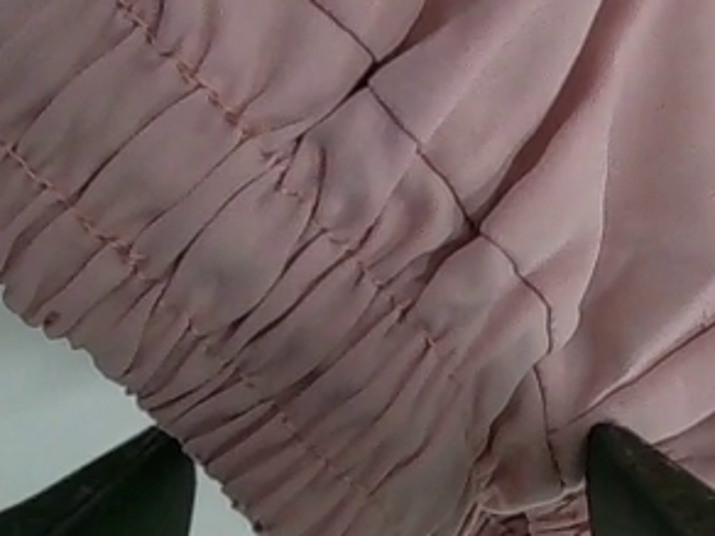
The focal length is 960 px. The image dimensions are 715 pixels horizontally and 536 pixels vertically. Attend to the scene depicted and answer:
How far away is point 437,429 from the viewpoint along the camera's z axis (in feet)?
0.42

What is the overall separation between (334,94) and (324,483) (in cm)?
5.0

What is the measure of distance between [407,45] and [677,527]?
6.7cm

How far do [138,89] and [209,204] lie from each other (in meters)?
0.01

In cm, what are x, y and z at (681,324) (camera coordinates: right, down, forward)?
(5.1, 0.9, 14.7)

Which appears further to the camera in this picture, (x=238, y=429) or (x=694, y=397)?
(x=694, y=397)

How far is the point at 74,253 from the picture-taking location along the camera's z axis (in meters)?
0.12

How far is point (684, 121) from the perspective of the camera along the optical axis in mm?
146

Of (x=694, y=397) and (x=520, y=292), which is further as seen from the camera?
(x=694, y=397)

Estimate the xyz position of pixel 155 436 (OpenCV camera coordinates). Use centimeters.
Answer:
(-2.9, 2.4, 13.7)

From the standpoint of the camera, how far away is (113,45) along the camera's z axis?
0.11 meters

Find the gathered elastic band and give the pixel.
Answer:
(241, 331)

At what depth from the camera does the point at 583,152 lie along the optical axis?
132 mm

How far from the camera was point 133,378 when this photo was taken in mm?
120

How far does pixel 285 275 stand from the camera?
118mm

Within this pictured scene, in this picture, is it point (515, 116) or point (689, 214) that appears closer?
point (515, 116)

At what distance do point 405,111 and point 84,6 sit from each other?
0.04m

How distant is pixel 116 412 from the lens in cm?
18.6
